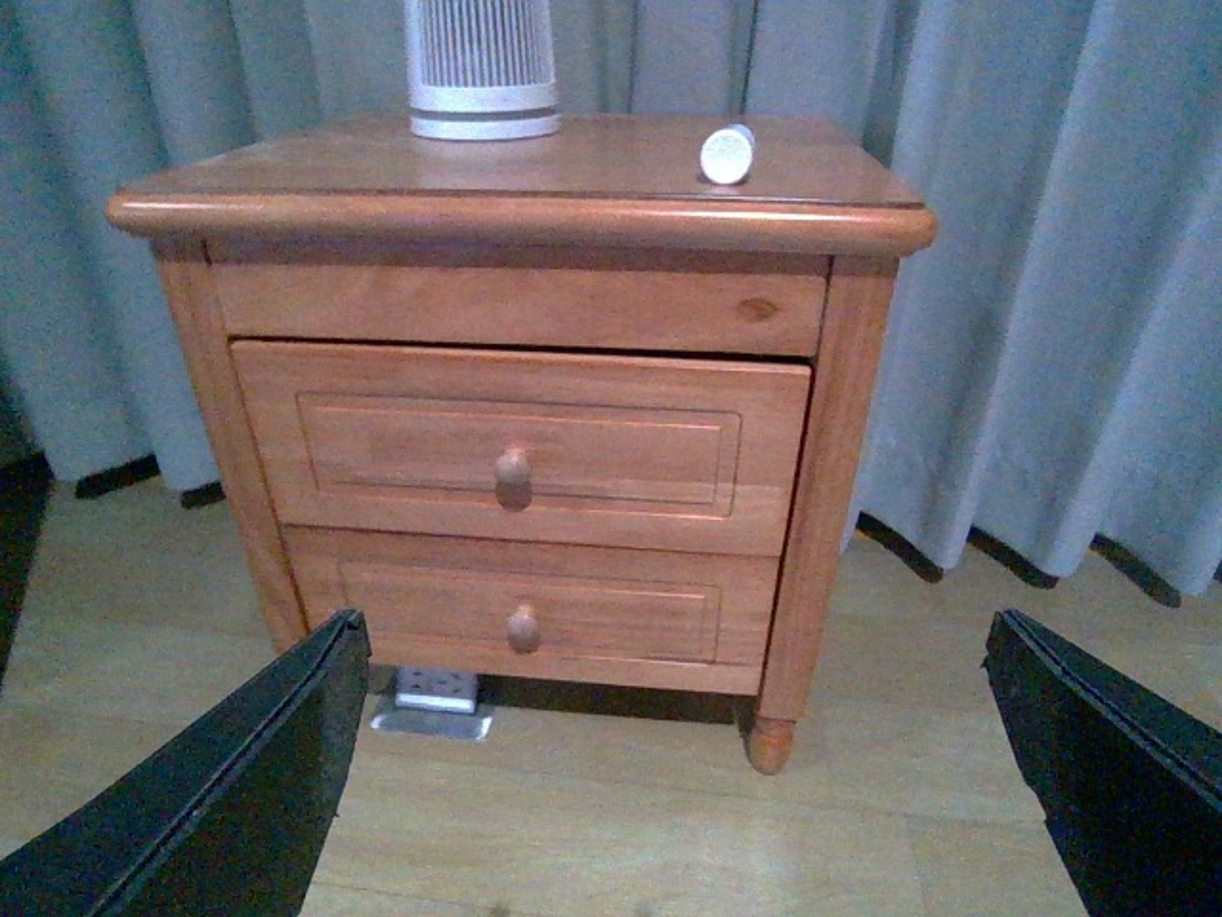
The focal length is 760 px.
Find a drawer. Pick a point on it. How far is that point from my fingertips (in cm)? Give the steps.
Where the fingertips would meet: at (670, 638), depth ~ 10.0 cm
Drawer: at (514, 447), depth ~ 50.9 cm
Ahead = object depth - fingertip depth = 50.9 - 10.0 = 40.9 cm
Right of the fingertips ~ -7.2 cm
Down from the fingertips ~ -3.6 cm
Total distance = sqrt(ahead**2 + right**2 + down**2) = sqrt(40.9**2 + (-7.2)**2 + (-3.6)**2) = 41.7 cm
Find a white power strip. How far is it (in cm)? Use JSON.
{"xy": [438, 698], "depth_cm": 72.1}
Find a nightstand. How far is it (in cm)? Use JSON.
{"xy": [841, 383], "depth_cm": 46.7}
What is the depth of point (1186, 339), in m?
0.742
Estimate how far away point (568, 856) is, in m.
0.617
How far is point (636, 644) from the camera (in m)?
0.598
